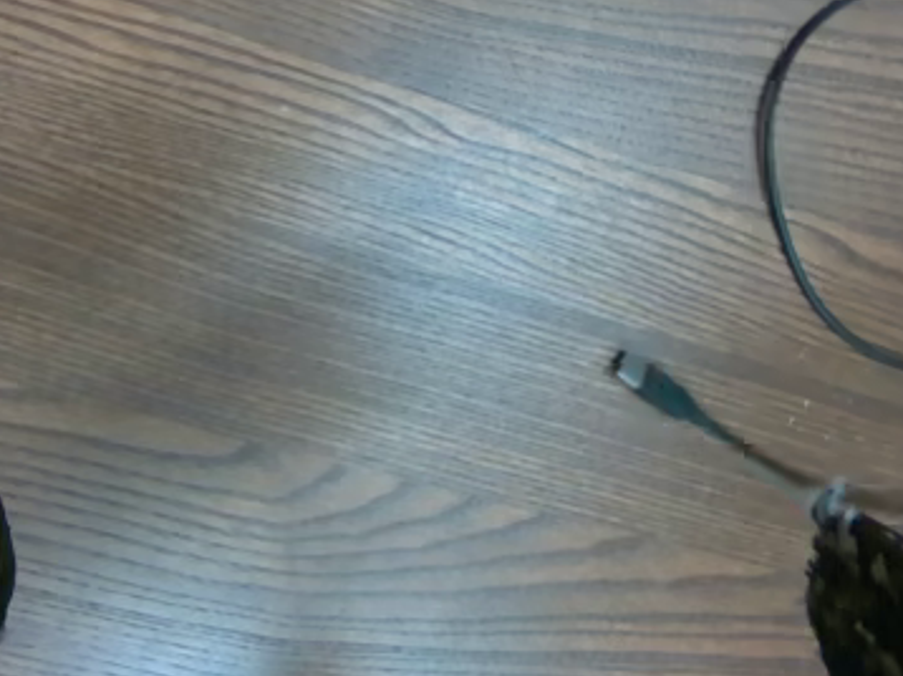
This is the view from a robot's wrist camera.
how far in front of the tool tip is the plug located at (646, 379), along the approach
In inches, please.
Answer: about 9.4 inches
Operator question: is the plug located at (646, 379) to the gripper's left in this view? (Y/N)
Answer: N
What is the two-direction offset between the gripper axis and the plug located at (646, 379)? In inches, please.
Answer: right by 4.0 inches / down by 5.6 inches
